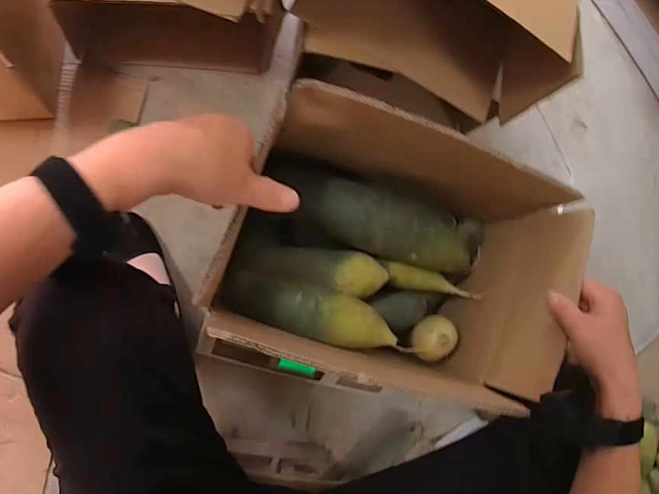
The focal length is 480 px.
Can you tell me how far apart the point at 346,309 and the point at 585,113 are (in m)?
0.842

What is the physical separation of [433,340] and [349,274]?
12.6 cm

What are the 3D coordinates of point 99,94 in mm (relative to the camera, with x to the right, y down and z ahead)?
(-390, -264, 718)

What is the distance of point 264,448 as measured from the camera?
736mm

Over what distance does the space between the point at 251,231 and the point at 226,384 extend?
0.312 metres

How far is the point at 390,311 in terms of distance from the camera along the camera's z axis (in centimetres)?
56.1

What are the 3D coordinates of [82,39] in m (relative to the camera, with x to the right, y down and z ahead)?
(-0.435, -0.379, 0.715)

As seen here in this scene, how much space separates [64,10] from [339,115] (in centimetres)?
66.2

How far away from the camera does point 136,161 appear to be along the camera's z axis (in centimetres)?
24.4

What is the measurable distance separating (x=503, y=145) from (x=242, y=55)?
51.7 centimetres

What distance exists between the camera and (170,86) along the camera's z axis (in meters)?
0.746

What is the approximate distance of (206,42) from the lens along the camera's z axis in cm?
76.7

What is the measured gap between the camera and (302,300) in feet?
1.575

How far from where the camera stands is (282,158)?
0.566 m

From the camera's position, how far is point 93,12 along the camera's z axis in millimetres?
715

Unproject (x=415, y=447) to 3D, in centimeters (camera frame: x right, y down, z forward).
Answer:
(17.4, 35.9, 80.2)

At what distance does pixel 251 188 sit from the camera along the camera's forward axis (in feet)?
1.055
